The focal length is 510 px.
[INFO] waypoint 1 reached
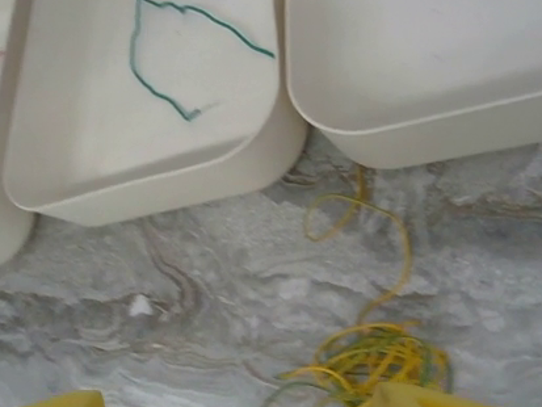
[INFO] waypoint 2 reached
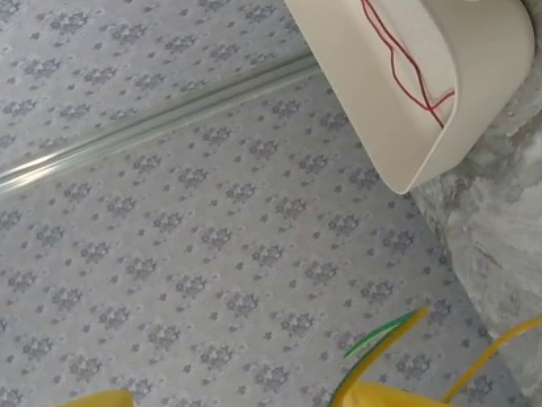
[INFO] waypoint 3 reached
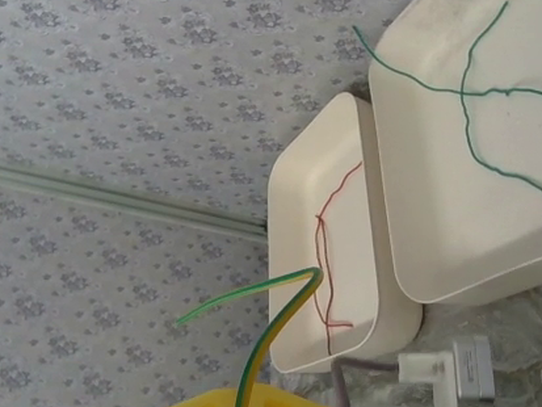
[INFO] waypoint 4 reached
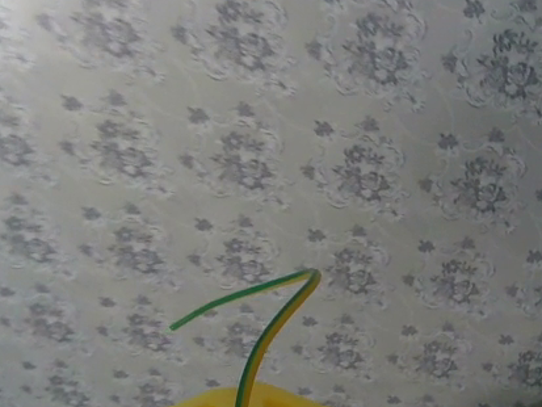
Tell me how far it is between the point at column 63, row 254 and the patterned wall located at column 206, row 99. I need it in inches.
About 6.9 in
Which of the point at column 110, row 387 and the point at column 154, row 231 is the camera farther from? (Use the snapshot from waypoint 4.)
The point at column 110, row 387
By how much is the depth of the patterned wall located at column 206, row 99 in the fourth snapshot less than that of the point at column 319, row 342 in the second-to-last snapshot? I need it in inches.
16.5 in
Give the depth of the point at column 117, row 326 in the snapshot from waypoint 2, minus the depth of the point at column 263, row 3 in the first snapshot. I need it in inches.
12.5 in
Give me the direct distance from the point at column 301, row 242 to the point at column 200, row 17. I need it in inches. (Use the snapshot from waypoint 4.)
About 7.1 in
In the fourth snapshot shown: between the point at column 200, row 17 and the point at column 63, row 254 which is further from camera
The point at column 63, row 254
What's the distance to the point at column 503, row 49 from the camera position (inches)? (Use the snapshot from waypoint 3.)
About 23.1 in
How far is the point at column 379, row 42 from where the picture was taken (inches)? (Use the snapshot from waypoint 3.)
About 26.5 in
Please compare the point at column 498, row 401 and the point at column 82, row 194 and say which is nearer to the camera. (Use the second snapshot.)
The point at column 498, row 401
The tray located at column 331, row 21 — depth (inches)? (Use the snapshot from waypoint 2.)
About 26.6 in
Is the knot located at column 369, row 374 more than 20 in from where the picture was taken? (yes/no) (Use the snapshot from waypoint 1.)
No
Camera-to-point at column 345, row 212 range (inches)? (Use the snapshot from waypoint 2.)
About 32.6 in
